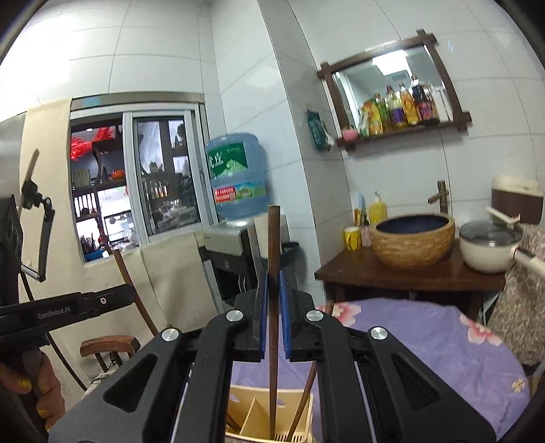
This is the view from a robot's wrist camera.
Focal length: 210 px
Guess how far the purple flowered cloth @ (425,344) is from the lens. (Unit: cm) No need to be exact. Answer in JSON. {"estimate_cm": 29}
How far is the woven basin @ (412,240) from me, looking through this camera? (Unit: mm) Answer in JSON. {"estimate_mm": 590}
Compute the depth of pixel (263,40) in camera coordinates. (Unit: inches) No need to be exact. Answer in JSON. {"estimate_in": 32}
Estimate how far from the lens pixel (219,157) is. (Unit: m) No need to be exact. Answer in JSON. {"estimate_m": 0.87}
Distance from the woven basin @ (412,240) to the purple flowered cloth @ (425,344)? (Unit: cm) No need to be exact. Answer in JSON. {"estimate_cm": 38}
